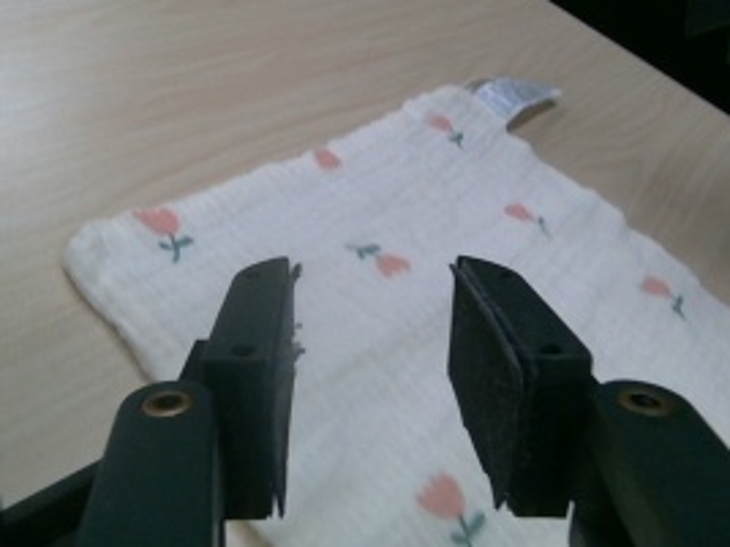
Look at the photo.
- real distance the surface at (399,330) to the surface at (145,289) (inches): 4.0
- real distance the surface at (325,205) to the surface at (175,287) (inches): 3.5
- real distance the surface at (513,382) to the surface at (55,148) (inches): 9.2
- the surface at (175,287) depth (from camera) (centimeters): 21.7
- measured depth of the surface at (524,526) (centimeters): 20.5
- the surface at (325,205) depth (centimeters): 27.9
